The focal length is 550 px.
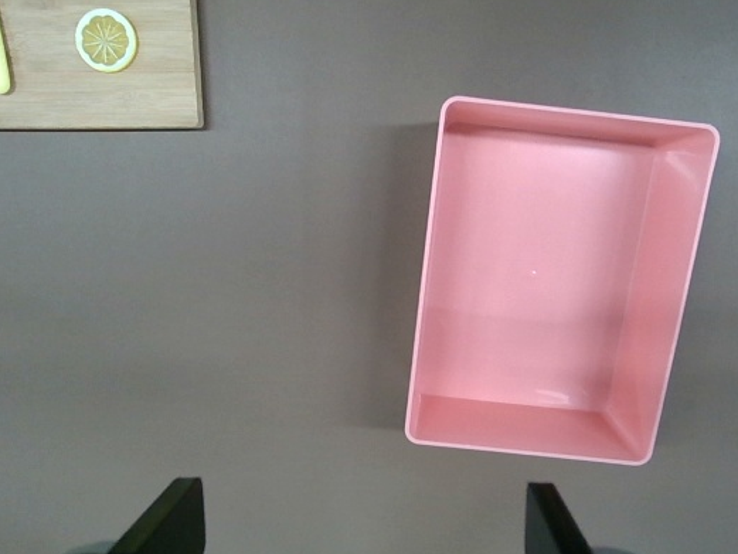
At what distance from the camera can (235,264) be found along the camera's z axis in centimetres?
61.2

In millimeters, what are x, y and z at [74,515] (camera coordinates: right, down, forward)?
(-360, 292, 682)

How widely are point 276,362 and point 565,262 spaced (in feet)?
1.112

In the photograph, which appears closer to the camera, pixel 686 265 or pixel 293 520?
pixel 686 265

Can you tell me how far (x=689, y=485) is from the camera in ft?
2.007

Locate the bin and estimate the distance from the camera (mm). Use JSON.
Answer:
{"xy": [680, 291], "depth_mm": 483}

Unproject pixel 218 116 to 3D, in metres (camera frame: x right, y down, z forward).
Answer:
(-0.156, -0.166, 0.585)

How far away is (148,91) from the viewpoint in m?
0.573

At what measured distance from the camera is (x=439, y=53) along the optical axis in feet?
1.823

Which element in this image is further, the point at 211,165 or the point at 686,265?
the point at 211,165

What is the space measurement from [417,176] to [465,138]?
0.063 m

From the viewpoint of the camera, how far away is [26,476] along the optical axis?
2.225 ft

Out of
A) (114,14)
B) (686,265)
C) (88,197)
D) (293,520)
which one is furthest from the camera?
(293,520)

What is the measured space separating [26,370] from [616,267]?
0.679m

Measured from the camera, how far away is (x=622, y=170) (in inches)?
21.98

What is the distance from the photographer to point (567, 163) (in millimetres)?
562

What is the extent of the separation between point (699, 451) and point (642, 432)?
0.148 m

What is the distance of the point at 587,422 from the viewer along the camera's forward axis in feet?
1.907
